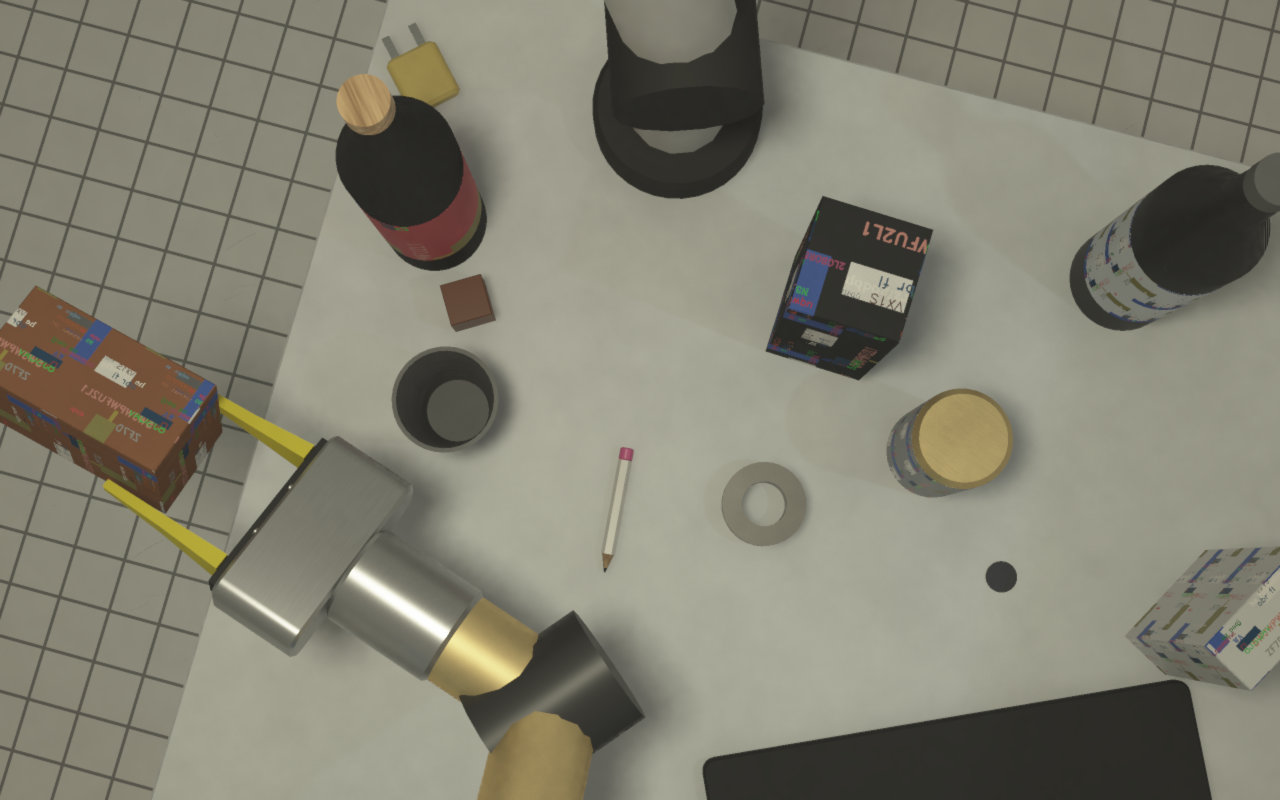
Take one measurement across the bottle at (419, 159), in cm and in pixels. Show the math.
Real size ~ 7.4 cm
Edge pixels: (359, 206), (453, 134)
Size in the image = sqrt((453 - 359)**2 + (206 - 134)**2) = 118 px
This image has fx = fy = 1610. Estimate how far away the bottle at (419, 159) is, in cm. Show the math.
Depth = focal length * real size / size in the image = 1610 * 7.4 / 118 = 101.0 cm
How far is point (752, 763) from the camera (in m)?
1.131
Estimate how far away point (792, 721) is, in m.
1.146
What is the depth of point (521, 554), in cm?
116.0
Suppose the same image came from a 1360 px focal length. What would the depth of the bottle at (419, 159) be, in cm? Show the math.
Depth = focal length * real size / size in the image = 1360 * 7.4 / 118 = 85.3 cm
